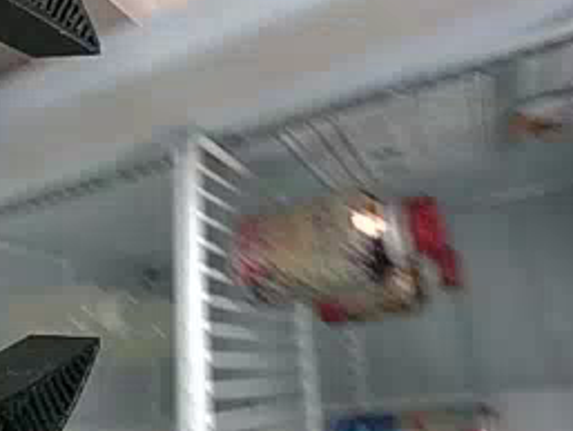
[request] Give me the range from the camera to the surface at column 340, row 184. Give it in inches. Leave out the unit.
[reply] 17.2
[request] Could you estimate how far the surface at column 406, row 324 is from the camera? Give it in inches. Leave out the unit.
[reply] 22.3
[request] please estimate depth for the surface at column 244, row 420
Give it in inches. Leave out the unit.
[reply] 12.0
